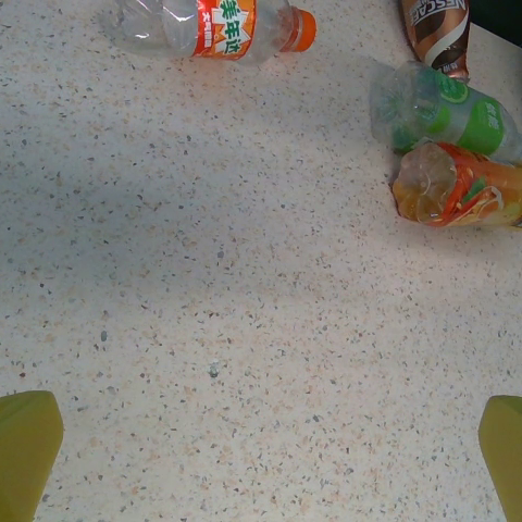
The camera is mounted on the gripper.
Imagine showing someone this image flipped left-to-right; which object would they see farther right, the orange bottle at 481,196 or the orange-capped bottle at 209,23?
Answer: the orange-capped bottle
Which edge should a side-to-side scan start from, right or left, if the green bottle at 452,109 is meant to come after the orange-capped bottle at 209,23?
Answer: left
